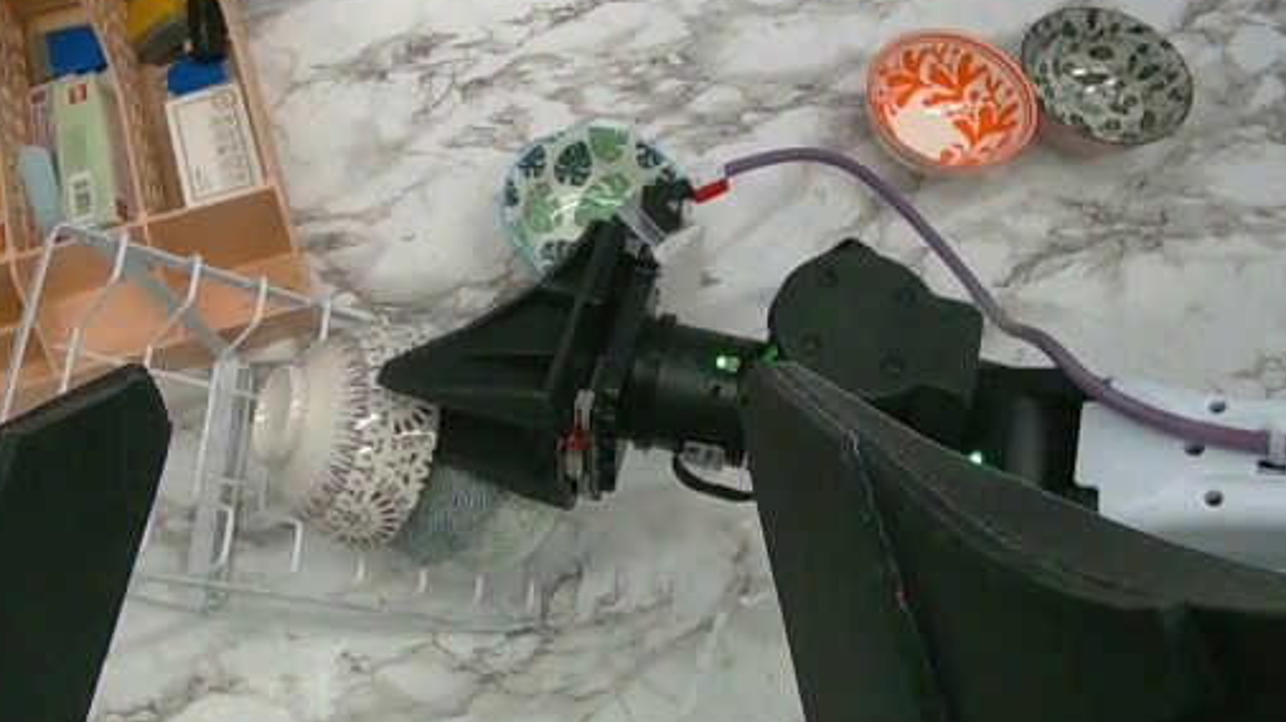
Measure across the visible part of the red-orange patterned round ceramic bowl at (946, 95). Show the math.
Physical span: about 11.3 cm
Opposite edges: (867, 102), (1035, 102)
Span in the image = 1035 - 867 = 168 px
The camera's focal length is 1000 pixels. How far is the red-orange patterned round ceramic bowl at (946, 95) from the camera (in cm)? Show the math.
Depth = focal length * physical span / span in the image = 1000 * 11.3 / 168 = 67.3 cm
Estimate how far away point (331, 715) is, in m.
0.56
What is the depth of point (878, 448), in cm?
10.4
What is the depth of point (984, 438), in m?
0.35
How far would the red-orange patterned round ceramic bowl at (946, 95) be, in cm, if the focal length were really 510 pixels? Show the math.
Depth = focal length * physical span / span in the image = 510 * 11.3 / 168 = 34.3 cm
